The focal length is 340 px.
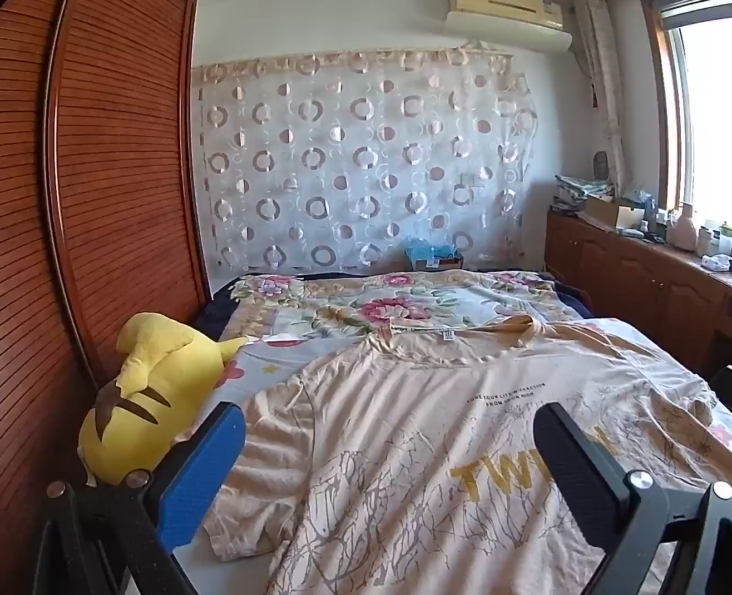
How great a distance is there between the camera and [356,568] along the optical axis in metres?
0.187

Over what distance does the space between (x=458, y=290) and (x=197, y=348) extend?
1.050m

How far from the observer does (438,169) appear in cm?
202.5

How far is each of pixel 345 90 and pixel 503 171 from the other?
3.696 ft

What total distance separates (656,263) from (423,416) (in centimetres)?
152.6

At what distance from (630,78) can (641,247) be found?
48.51 inches

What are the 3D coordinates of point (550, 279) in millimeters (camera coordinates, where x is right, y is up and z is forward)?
(854, 89, 1439)

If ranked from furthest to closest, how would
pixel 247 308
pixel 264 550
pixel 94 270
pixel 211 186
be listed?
1. pixel 211 186
2. pixel 247 308
3. pixel 94 270
4. pixel 264 550

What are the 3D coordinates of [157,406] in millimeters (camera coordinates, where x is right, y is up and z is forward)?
(-355, -177, 482)

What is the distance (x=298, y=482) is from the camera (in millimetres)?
272

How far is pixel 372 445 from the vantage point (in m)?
0.305

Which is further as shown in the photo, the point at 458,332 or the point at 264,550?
the point at 458,332

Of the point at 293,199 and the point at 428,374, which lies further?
the point at 293,199

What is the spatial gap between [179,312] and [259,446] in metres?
0.975

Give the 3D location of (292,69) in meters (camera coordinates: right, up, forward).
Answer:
(-0.477, 1.417, 1.763)

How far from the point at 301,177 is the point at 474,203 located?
1107 mm

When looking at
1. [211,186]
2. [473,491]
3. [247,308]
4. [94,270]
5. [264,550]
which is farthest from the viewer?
[211,186]

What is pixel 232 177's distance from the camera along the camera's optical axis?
1986mm

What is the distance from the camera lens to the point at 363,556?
0.648 ft

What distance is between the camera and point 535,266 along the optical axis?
2.232 m

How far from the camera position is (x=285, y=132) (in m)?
1.909

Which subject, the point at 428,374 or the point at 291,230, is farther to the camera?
the point at 291,230

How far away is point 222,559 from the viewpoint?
0.623ft
